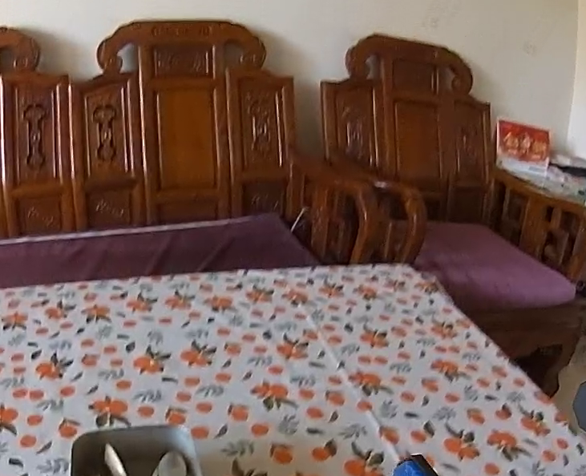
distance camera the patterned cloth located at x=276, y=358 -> 0.69 m or so.
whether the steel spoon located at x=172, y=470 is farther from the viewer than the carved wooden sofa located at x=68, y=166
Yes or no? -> no
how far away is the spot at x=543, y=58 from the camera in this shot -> I'd say 1.88 m.
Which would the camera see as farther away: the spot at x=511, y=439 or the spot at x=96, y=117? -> the spot at x=96, y=117
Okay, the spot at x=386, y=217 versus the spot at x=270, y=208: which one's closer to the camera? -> It looks like the spot at x=386, y=217 is nearer.
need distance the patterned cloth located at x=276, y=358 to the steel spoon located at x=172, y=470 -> It's about 0.27 m.
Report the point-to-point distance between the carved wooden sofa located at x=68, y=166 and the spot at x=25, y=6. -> Approximately 0.57 m.
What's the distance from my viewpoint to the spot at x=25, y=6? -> Roughly 1.28 m from the viewpoint.
